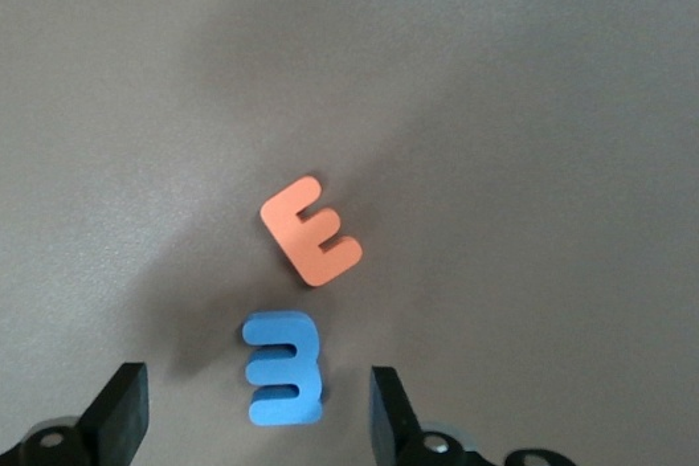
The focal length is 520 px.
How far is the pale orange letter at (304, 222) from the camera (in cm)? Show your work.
Real size ≈ 3.2 cm
Endpoints: (283, 190), (339, 274)
Size in the image = √((339 - 283)² + (274 - 190)²) = 101 px
Distance = focal length · real size / size in the image = 520 · 3.2 / 101 = 16.5 cm
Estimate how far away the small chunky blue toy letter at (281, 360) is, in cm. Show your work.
Real size ≈ 3.8 cm
Endpoints: (279, 311), (285, 423)
Size in the image = √((285 - 279)² + (423 - 311)²) = 112 px
Distance = focal length · real size / size in the image = 520 · 3.8 / 112 = 17.6 cm
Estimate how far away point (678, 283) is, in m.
0.168
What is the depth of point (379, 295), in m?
0.170
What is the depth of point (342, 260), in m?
0.161
